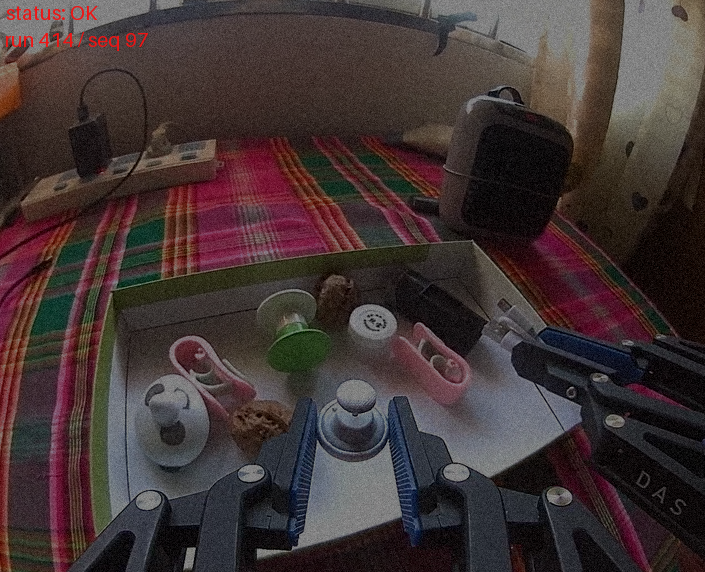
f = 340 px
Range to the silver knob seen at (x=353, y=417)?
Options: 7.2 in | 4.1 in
4.1 in
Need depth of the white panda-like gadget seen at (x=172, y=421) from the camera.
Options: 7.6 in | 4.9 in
4.9 in
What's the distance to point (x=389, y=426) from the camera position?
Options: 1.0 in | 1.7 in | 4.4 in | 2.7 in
4.4 in
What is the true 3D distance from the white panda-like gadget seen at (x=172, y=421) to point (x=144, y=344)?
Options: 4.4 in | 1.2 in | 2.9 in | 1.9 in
2.9 in
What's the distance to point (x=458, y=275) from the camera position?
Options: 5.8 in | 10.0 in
10.0 in
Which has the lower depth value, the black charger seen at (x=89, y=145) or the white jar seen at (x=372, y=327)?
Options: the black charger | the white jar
the white jar
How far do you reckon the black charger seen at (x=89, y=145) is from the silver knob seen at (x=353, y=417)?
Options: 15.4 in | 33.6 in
15.4 in
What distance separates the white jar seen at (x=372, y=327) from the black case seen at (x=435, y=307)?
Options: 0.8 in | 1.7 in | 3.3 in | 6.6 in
1.7 in
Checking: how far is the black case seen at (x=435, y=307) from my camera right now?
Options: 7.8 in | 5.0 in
7.8 in
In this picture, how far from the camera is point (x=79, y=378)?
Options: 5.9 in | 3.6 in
5.9 in
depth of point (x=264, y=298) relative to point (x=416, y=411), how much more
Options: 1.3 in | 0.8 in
1.3 in
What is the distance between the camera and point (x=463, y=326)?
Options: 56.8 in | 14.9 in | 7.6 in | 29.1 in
7.6 in
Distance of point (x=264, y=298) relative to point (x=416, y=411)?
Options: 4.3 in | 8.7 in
4.3 in
